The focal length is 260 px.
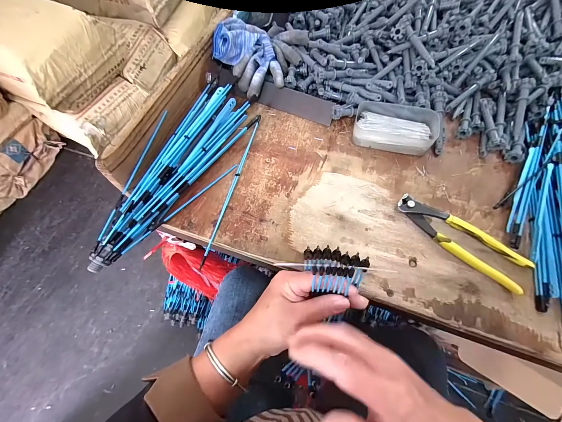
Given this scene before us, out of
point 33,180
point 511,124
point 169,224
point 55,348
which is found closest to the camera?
point 169,224

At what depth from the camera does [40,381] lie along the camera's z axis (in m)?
1.032

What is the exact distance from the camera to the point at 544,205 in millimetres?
340

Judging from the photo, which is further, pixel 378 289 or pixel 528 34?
pixel 528 34

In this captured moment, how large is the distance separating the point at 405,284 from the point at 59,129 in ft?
5.839

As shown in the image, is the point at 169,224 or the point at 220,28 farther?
the point at 220,28

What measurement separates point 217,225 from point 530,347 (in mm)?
388

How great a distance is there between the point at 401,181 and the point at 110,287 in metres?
1.276

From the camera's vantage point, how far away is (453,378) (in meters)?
0.932

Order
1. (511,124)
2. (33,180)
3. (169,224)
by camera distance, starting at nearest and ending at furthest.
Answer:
(169,224) < (511,124) < (33,180)

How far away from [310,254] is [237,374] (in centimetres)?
13.4

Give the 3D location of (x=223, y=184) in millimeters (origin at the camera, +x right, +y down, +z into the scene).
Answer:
(-86, -40, 386)

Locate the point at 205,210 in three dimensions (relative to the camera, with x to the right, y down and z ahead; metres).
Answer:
(-0.107, 0.000, 0.367)

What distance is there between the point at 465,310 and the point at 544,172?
23.4cm

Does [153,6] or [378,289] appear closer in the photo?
[378,289]

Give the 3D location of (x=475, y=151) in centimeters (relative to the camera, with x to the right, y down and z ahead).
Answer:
(30.2, -9.2, 39.9)

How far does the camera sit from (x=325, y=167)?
395mm

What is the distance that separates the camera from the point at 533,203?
34.5cm

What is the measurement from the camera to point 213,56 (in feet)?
1.405

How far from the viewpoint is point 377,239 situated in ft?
1.118

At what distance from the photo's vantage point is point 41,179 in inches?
55.61

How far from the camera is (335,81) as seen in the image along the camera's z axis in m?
0.427

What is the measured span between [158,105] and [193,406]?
35.8 cm
